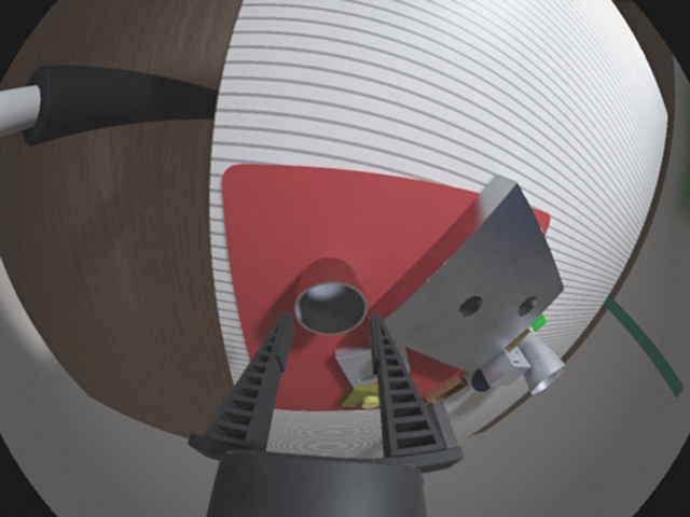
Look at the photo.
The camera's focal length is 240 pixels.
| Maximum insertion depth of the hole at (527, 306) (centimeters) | 1.3 |
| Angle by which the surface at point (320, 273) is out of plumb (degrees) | 3 |
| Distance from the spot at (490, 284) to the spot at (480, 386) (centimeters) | 23.4 |
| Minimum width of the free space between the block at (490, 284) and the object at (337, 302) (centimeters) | 2.5 |
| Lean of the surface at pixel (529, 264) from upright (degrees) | 90 |
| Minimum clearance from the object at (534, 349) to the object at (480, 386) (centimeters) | 5.0 |
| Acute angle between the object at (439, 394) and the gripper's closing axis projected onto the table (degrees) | 48 |
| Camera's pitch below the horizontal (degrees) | 59 |
